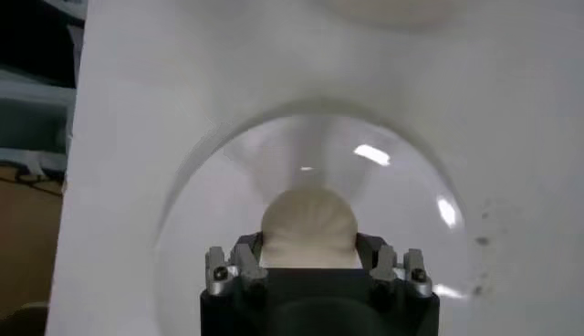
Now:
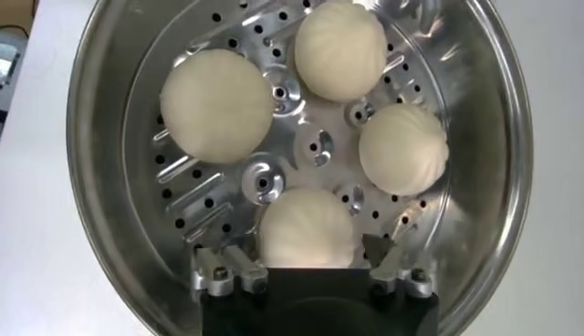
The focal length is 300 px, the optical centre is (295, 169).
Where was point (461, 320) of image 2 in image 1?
out of view
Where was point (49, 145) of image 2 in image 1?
out of view
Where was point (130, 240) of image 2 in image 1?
out of view
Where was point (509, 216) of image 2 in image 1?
out of view
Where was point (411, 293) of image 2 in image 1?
on the gripper
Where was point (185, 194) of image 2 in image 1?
out of view
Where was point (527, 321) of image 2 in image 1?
out of view
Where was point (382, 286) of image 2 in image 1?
on the gripper
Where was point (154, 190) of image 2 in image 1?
out of view
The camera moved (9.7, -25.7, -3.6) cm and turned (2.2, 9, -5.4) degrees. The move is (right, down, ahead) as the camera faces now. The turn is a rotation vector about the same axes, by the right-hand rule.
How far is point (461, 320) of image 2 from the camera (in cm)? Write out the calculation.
In image 1: out of view, so can't triangulate
Estimated depth ≈ 18.9 cm
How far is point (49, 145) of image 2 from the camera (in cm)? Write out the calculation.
In image 1: out of view, so can't triangulate
Estimated depth ≈ 31.8 cm
